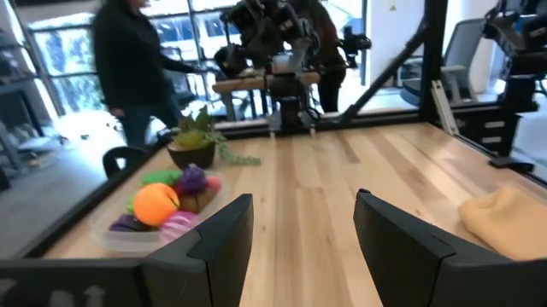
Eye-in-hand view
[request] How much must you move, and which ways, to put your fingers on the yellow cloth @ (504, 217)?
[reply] right: 0.256m, down: 0.120m, forward: 0.181m
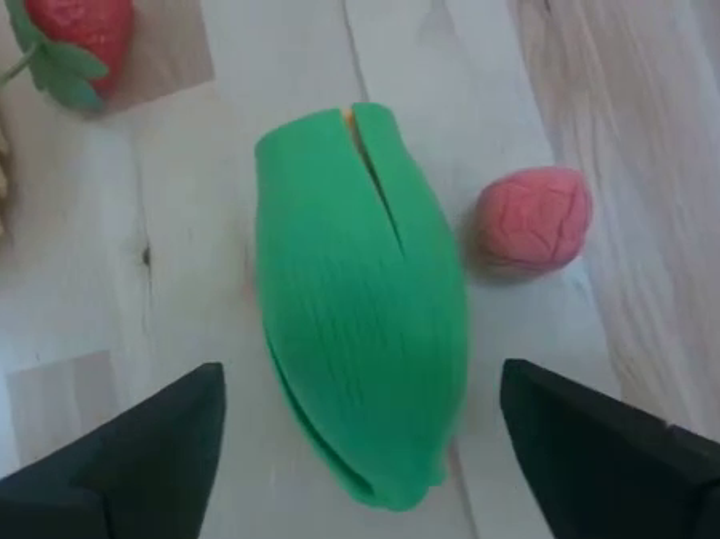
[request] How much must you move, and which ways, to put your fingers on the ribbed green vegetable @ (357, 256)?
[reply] left: 0.002m, up: 0.025m, forward: 0.004m
